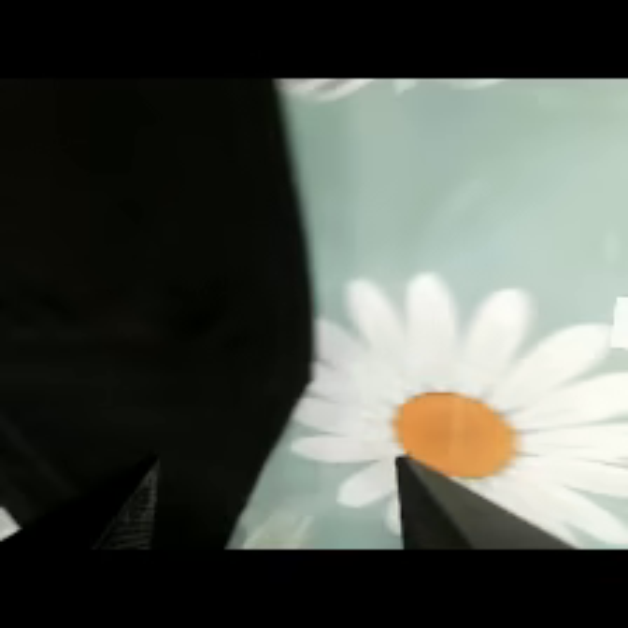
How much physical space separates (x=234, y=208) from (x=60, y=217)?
0.067m

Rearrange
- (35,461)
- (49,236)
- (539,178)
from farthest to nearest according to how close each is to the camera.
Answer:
(35,461) > (49,236) > (539,178)

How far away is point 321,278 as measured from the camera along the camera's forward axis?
20.4 centimetres

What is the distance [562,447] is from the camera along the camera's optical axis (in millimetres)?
220

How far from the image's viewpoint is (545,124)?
0.518 ft

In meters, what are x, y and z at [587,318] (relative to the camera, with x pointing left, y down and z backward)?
(-0.090, -0.009, -0.185)

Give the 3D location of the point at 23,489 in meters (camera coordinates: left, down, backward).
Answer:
(0.137, 0.077, -0.355)

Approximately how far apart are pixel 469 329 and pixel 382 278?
0.103ft

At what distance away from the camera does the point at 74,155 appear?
207mm

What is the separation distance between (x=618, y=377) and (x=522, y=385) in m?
0.027

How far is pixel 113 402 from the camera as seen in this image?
28.2 cm

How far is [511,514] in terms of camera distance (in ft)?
0.494

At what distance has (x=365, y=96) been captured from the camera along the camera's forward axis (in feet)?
0.545

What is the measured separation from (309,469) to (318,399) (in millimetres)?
46

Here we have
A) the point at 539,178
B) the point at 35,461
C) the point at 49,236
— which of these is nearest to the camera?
the point at 539,178

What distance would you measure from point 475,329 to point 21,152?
158mm

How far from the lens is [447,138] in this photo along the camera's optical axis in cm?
16.7

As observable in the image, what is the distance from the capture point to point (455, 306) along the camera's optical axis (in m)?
0.196

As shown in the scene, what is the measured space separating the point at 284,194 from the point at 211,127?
0.028 m

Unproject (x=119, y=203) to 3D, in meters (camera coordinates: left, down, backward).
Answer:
(0.051, -0.049, -0.214)

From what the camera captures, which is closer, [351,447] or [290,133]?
[290,133]

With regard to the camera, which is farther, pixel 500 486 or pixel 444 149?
pixel 500 486

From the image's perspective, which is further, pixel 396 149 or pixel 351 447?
pixel 351 447
